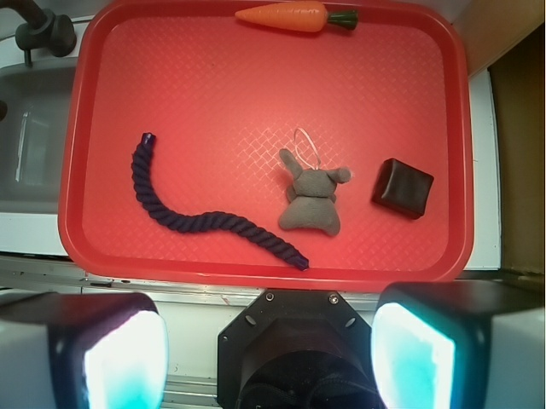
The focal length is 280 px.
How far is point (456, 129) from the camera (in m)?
0.278
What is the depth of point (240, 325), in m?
0.260
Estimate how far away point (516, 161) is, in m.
0.263
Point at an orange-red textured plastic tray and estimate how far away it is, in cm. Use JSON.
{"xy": [212, 76], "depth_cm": 29.7}
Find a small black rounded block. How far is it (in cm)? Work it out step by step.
Pixel: (403, 187)
Edge pixels: (378, 178), (426, 199)
Size in pixels = sqrt((426 - 378)^2 + (199 - 178)^2) = 52 px
Physical size ≈ 5.1 cm
Depth = focal length * physical size / size in pixels = 280 * 5.1 / 52 = 27.5 cm
